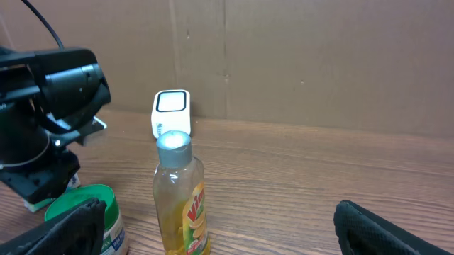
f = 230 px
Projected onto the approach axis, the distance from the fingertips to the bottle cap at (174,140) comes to 11 cm.
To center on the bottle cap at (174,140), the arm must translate left.
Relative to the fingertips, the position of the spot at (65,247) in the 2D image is lower.
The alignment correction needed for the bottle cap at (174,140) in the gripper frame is 5 cm to the left and 3 cm down.
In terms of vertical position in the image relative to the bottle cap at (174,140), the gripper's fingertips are further down.
